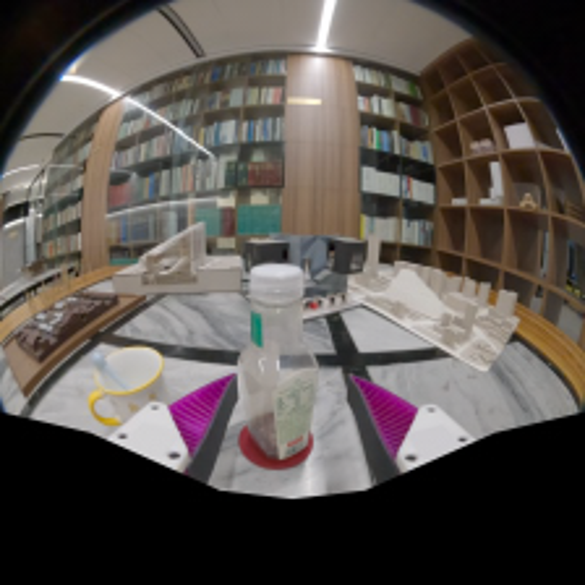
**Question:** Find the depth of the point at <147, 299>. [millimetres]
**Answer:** 699 mm.

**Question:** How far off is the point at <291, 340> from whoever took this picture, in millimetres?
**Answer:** 166 mm.

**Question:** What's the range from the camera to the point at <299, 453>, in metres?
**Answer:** 0.214 m.

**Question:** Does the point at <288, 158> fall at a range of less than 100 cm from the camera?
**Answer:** Nope.

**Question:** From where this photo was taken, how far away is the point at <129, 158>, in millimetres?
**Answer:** 1837 mm.

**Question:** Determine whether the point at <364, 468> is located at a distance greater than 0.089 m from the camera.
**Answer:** Yep.

